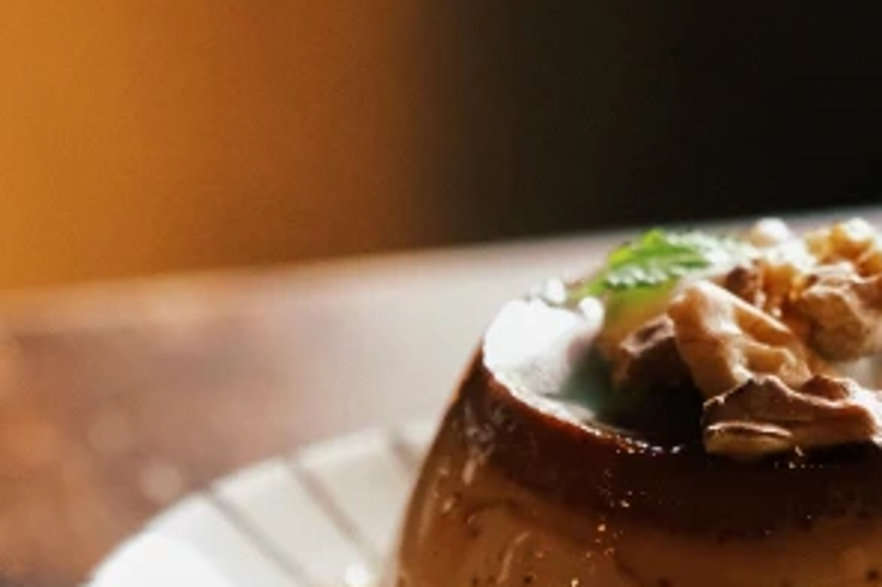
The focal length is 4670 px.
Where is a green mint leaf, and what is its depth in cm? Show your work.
Position in the image: (657, 263)
Edges: (573, 290), (731, 242)
Apparent size = √((731 - 573)² + (290 - 242)²) = 165 px
Physical size ≈ 1.8 cm
Distance from the camera = focal length · physical size / apparent size = 4670 · 1.8 / 165 = 50.9 cm
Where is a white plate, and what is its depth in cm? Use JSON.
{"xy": [326, 561], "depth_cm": 53.7}
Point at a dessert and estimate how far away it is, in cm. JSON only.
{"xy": [785, 561], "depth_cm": 46.4}
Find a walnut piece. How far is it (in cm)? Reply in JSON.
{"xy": [817, 418], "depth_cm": 46.5}
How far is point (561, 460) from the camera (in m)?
0.477
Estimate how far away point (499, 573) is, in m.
0.481
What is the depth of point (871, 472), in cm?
46.4
